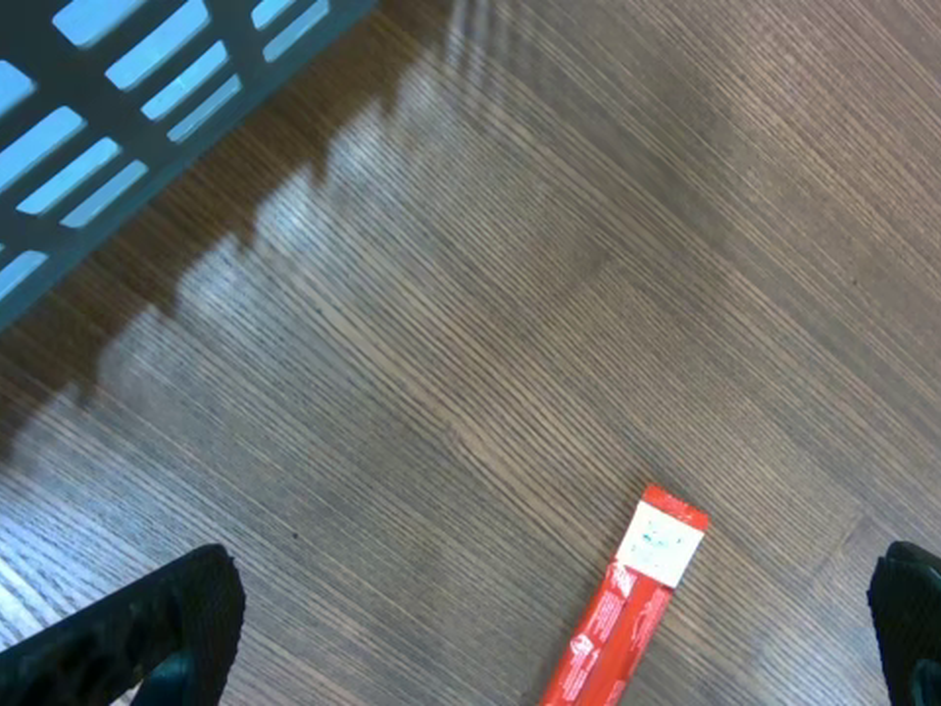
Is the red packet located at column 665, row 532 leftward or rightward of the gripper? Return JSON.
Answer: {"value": "right"}
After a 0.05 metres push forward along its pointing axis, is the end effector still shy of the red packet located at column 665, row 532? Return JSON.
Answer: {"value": true}
